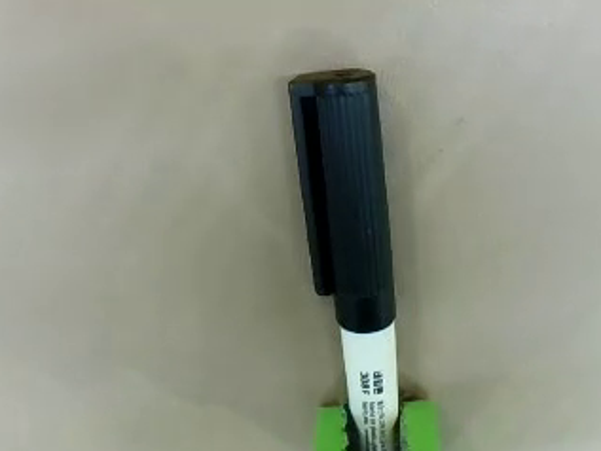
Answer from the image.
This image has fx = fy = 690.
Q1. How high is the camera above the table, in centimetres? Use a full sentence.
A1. The lens's height over the table is 12.8 cm.

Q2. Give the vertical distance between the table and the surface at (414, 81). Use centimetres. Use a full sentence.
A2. Relative to the table, the height of the surface at (414, 81) is 0.0 cm.

